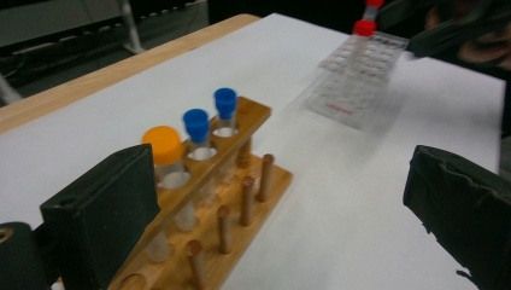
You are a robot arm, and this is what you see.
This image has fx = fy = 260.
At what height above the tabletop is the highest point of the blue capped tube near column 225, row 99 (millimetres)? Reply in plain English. Measured up from the tabletop, the highest point of the blue capped tube near column 225, row 99 is at 122 mm.
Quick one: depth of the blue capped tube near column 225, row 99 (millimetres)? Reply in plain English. The blue capped tube near column 225, row 99 sits 181 mm from the camera.
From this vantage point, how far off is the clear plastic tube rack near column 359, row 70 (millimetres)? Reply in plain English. The estimated depth of the clear plastic tube rack near column 359, row 70 from the camera is 323 mm.
